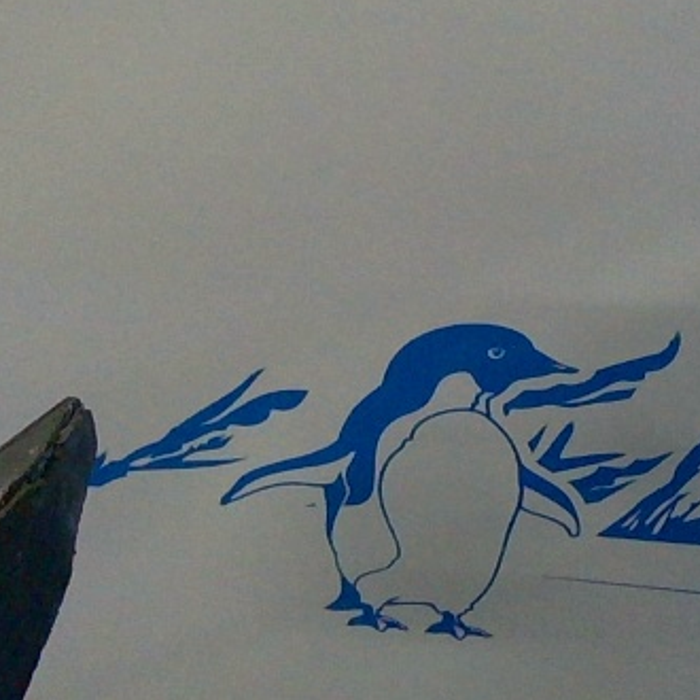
fingertip-to-printed penguin located at (429, 467) lateral offset	1.3 cm to the right
tool-frame planar fingertip move to the fridge located at (312, 54)	1.8 cm to the left, 1.4 cm up
the printed penguin located at (429, 467) ahead of fingertips along the gripper's pointing direction	10.1 cm
the printed penguin located at (429, 467) vertical offset from gripper line, tool frame	10.3 cm down
the fridge located at (312, 54) depth from viewpoint	18.8 cm
